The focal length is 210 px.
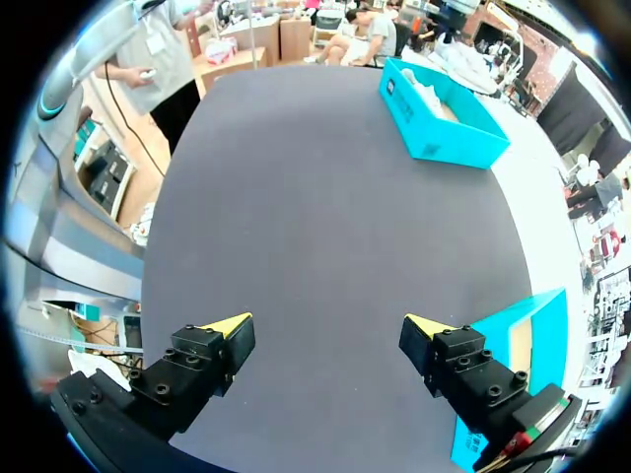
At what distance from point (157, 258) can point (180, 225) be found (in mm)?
93

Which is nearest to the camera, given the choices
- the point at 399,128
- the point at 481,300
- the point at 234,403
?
the point at 234,403

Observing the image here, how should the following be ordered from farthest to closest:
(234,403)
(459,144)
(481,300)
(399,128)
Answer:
(399,128), (459,144), (481,300), (234,403)

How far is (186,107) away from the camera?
0.688 metres

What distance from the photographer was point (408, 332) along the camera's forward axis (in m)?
0.103

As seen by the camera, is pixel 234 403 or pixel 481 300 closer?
pixel 234 403

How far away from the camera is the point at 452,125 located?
347 mm

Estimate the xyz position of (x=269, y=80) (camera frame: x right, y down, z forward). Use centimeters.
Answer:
(-22.1, -60.0, 57.2)

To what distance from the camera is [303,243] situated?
36.7cm

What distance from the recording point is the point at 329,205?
397mm

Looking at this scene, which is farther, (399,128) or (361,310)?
(399,128)

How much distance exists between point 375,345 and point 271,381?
186 millimetres

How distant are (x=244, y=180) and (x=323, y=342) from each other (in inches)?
13.99

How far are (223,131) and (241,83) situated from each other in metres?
0.321

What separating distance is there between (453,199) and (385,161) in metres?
0.190

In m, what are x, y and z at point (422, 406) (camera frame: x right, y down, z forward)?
(0.176, 0.311, 0.272)

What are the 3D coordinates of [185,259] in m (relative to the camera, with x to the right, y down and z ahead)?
(-0.282, 0.034, 0.337)

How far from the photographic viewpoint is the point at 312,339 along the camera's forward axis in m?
0.311

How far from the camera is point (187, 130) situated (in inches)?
18.24

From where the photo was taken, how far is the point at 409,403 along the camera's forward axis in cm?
27.5

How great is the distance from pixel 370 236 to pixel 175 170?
0.506m

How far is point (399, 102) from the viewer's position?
18.03 inches

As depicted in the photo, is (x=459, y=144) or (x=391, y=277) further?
(x=459, y=144)
